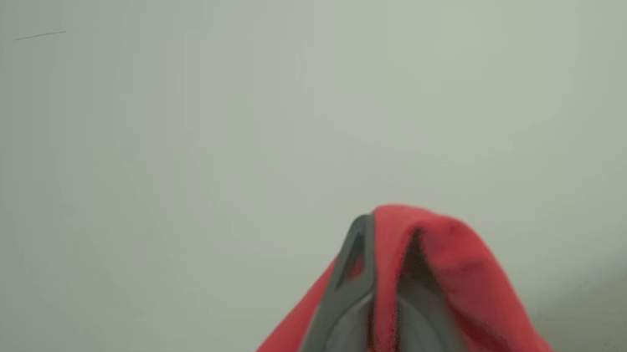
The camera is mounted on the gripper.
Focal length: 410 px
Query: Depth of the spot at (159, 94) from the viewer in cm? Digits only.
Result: 66.4
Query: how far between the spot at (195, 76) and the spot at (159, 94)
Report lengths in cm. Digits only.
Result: 5.9
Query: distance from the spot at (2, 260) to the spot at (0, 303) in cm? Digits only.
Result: 6.5
